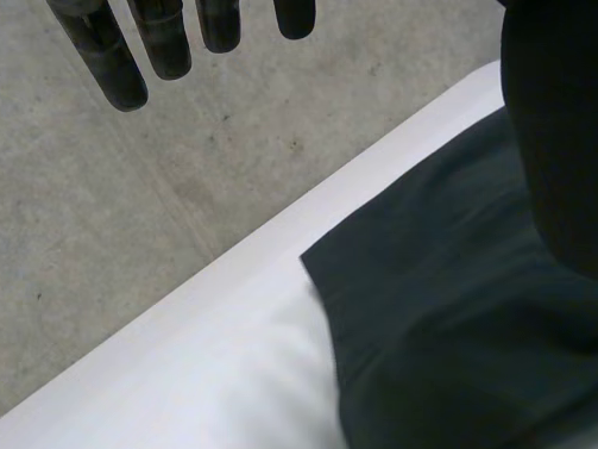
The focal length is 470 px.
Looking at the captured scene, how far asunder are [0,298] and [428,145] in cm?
58.2

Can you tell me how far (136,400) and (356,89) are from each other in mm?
593

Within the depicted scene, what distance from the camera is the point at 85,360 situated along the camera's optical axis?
2.022 ft

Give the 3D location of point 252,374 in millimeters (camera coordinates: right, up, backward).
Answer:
(-34, -111, -351)

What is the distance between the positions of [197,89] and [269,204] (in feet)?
0.663

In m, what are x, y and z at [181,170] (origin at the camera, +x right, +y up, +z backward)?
(-0.170, 0.078, -0.677)

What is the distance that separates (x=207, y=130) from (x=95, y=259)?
23.9 centimetres

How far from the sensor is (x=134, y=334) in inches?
23.54

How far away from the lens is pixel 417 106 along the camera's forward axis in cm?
85.6

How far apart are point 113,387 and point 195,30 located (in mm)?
488

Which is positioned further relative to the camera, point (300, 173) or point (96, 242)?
point (300, 173)

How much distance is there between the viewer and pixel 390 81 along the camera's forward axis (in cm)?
82.6

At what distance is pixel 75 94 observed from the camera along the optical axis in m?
0.613

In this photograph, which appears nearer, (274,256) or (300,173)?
(274,256)

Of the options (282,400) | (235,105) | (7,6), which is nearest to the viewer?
(282,400)

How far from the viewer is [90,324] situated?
638 mm

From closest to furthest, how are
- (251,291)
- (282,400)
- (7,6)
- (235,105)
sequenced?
1. (282,400)
2. (251,291)
3. (7,6)
4. (235,105)

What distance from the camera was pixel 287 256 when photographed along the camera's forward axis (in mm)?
531

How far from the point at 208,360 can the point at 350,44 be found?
1.936ft

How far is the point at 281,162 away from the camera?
0.744 meters

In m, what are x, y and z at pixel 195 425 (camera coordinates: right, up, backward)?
(-0.073, -0.142, -0.333)

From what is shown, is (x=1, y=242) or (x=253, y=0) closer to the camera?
(x=1, y=242)

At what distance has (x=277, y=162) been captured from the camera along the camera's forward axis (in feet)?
2.434
